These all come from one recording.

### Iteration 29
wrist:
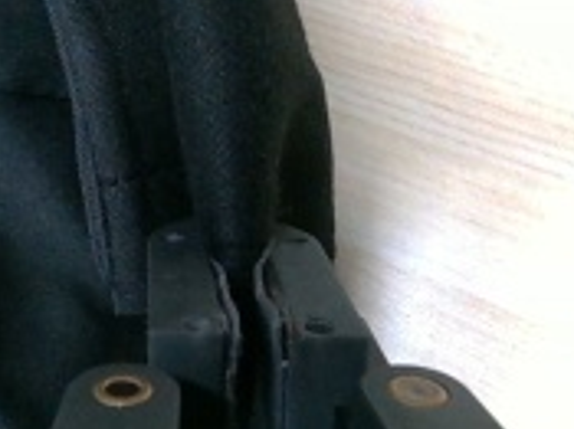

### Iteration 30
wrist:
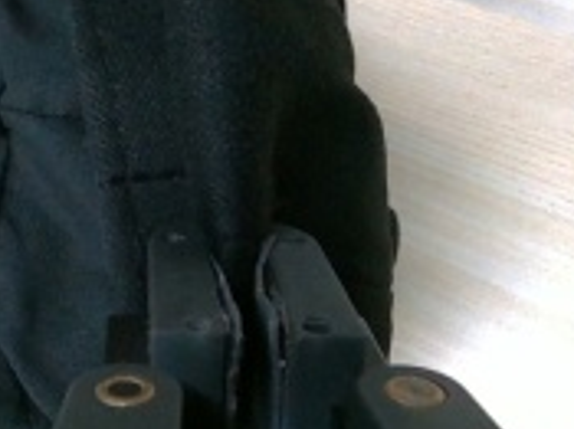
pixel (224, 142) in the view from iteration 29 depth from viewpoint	108 mm.
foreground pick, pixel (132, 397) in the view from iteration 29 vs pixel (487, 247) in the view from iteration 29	Pixel (132, 397) in the view from iteration 29.
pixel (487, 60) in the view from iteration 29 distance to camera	167 mm.
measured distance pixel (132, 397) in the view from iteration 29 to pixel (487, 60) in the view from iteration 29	124 mm.
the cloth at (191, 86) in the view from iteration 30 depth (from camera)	110 mm.
